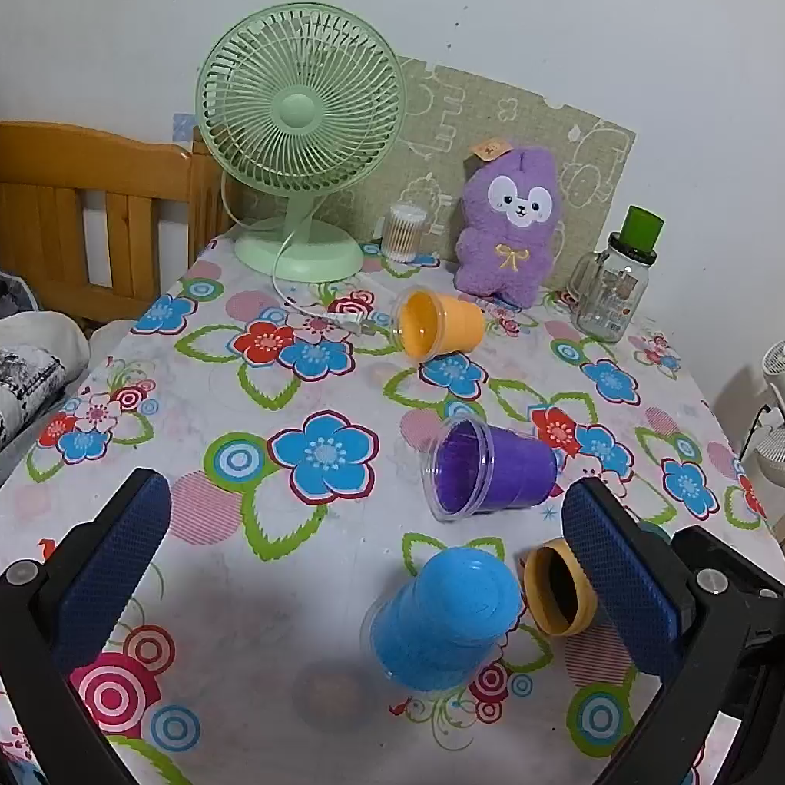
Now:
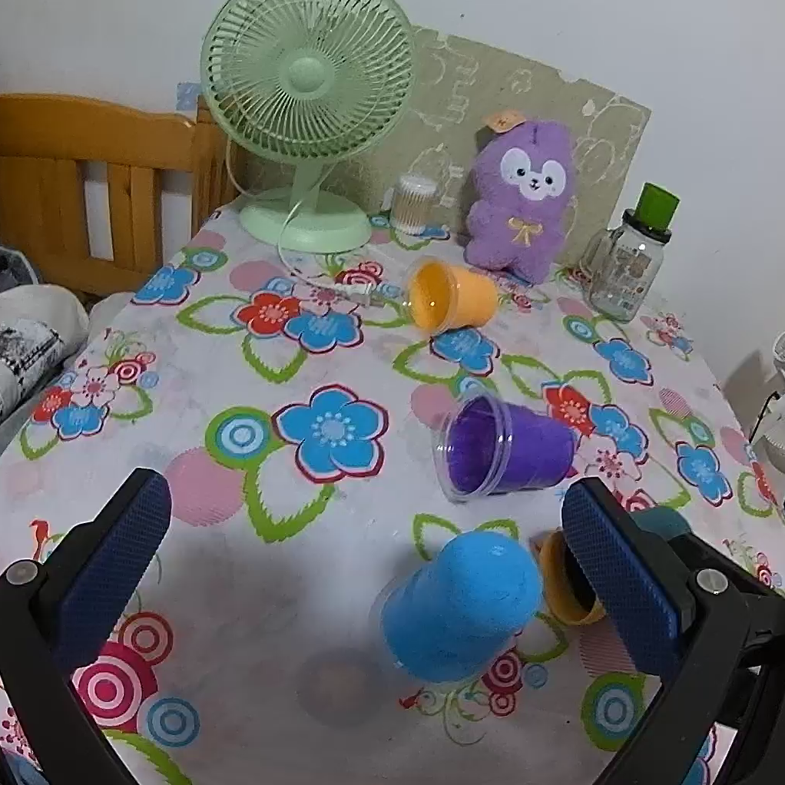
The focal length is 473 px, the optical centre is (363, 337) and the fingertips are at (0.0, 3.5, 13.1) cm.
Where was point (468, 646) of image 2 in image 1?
[453, 656]
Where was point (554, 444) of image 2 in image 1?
[537, 465]
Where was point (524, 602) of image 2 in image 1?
[503, 614]
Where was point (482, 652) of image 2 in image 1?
[467, 662]
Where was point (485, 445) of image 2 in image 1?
[471, 467]
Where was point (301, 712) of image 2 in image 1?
[297, 719]
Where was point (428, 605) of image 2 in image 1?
[414, 618]
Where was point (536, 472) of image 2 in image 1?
[520, 492]
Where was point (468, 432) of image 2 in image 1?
[455, 454]
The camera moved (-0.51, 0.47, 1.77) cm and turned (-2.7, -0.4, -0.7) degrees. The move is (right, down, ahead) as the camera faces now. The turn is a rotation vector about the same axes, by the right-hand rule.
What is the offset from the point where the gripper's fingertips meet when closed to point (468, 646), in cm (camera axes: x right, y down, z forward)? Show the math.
Match in image 1: (453, 656)
Lens distortion: too large to triangulate
Depth by eye ≈ 17.5 cm
Right of the camera ≈ 4.7 cm
Down from the camera ≈ 13.8 cm
From the fingertips = (right, down, depth) - fingertips = (4.7, 13.8, 17.5) - (0.0, 3.5, 13.1) = (4.7, 10.3, 4.4) cm
Would the fingertips close on that exact spot? no
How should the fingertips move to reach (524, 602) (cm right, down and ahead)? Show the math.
Match in image 1: (503, 614)
Lens distortion: too large to triangulate
Depth by eye ≈ 17.4 cm
Right of the camera ≈ 7.1 cm
Down from the camera ≈ 11.6 cm
From the fingertips = (right, down, depth) - fingertips = (7.1, 11.6, 17.4) - (0.0, 3.5, 13.1) = (7.1, 8.1, 4.3) cm
Would the fingertips close on that exact spot? no
